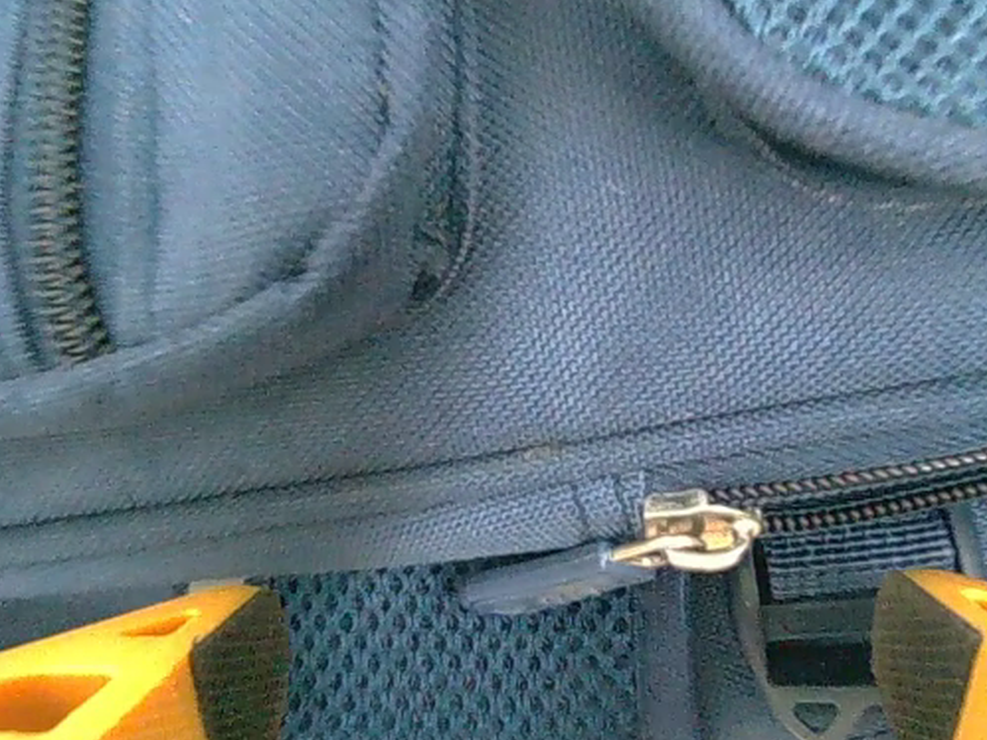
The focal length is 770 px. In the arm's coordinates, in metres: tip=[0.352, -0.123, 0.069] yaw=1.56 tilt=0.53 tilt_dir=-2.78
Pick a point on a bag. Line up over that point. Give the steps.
Bag: pixel (764, 183)
Going straight down, the gripper lands at: (575, 604)
Error right in the image ~ 0.022 m
Error up in the image ~ 0.047 m
Image right, in the arm's axes = (cos(yaw), sin(yaw)) = (cos(1.56), sin(1.56)) = (0.011, 1.000)
Image up, in the arm's axes = (-sin(yaw), cos(yaw)) = (-1.000, 0.011)
Move = error right * image right + error up * image up = 0.022 * (0.011, 1.000) + 0.047 * (-1.000, 0.011) = (-0.047, 0.023) m
Target = tip + move = (0.352, -0.123) + (-0.047, 0.023) = (0.305, -0.100) m
Distance to move = sqrt((-0.047)**2 + 0.023**2) = 0.052 m
Lined up already (within 0.02 m)? 0.052 >= 0.02, so no
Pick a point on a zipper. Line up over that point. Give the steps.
Zipper: pixel (699, 531)
Going straight down, the gripper lands at: (575, 604)
Error right in the image ~ 0.016 m
Error up in the image ~ 0.011 m
Image right, in the arm's axes = (cos(yaw), sin(yaw)) = (cos(1.56), sin(1.56)) = (0.011, 1.000)
Image up, in the arm's axes = (-sin(yaw), cos(yaw)) = (-1.000, 0.011)
Move = error right * image right + error up * image up = 0.016 * (0.011, 1.000) + 0.011 * (-1.000, 0.011) = (-0.011, 0.016) m
Target = tip + move = (0.352, -0.123) + (-0.011, 0.016) = (0.341, -0.107) m
Distance to move = sqrt((-0.011)**2 + 0.016**2) = 0.019 m
Lined up already (within 0.02 m)? 0.019 < 0.02, so yes
